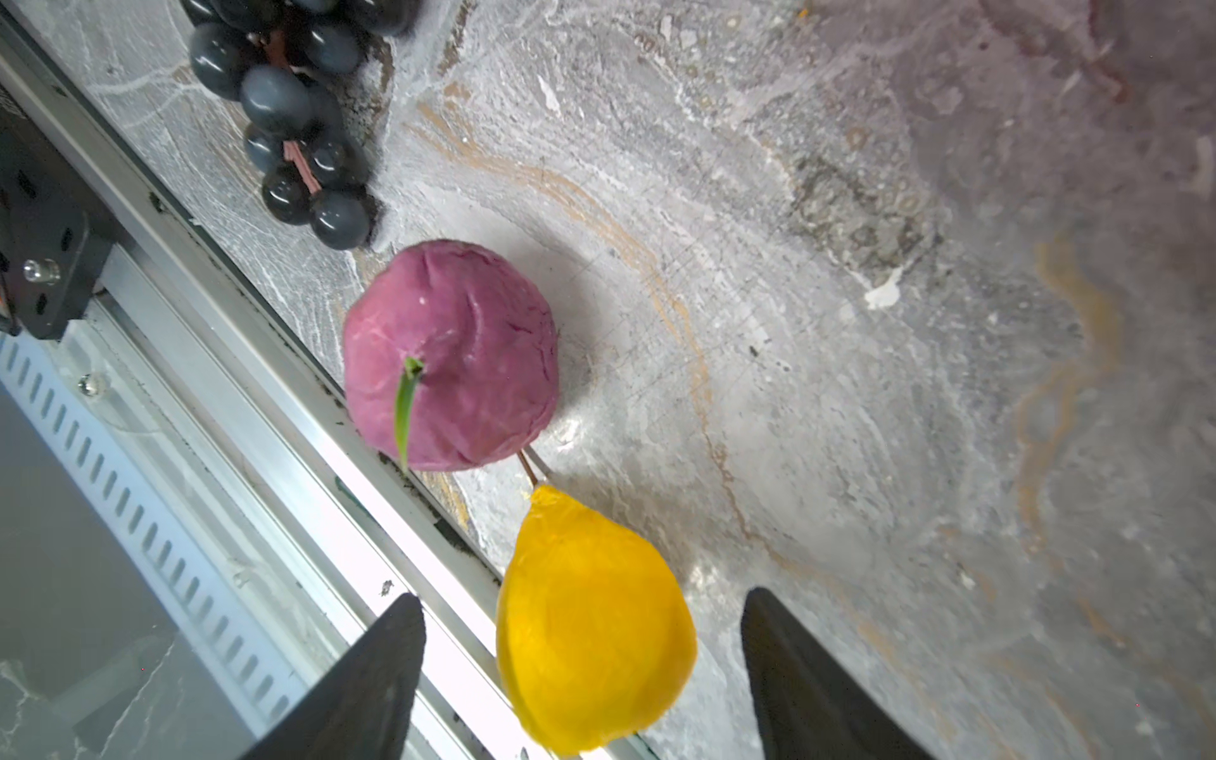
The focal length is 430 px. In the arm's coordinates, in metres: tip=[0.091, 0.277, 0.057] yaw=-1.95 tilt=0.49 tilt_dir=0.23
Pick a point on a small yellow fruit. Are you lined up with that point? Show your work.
Small yellow fruit: pixel (589, 682)
Spot straight below the gripper: (618, 527)
Error right in the picture ≈ 0.003 m
Error up in the picture ≈ -0.014 m
Picture right, in the arm's axes = (cos(yaw), sin(yaw)) = (cos(-1.95), sin(-1.95)) = (-0.370, -0.929)
Picture up, in the arm's axes = (-sin(yaw), cos(yaw)) = (0.929, -0.370)
Move = error right × picture right + error up × picture up = 0.003 × (-0.370, -0.929) + (-0.014) × (0.929, -0.370) = (-0.014, 0.002) m
Goal = tip + move = (0.091, 0.277) + (-0.014, 0.002) = (0.077, 0.279) m
Length of the move = √((-0.014)² + 0.002²) = 0.014 m
Lined up (within 0.02 m)? 0.014 < 0.02, so yes
